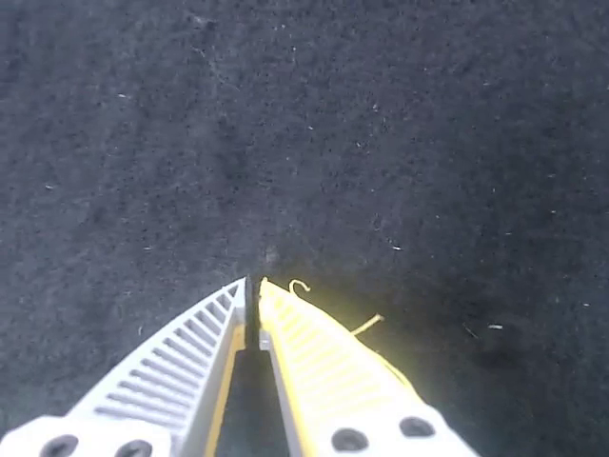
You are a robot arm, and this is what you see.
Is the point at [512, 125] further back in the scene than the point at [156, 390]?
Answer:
yes
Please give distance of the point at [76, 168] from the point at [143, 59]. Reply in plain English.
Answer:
About 3.9cm, straight-line.
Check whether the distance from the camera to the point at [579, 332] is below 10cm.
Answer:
no
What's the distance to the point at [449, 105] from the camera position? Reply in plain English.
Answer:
13.9cm or so.
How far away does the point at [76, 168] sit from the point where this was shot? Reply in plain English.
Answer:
Somewhere near 13.1cm.
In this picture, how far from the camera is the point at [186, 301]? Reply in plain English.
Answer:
Estimated at 13.0cm.
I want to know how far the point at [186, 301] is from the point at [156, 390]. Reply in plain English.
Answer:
I'd say 5.0cm.
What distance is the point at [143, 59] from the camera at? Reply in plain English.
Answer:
I'd say 13.3cm.
